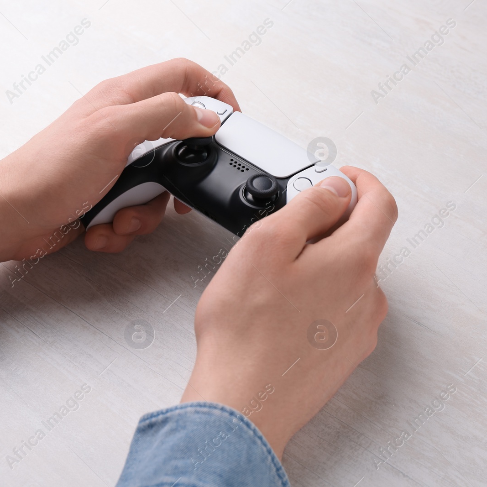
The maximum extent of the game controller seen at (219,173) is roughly 6 inches.
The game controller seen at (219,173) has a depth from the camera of 15 inches.
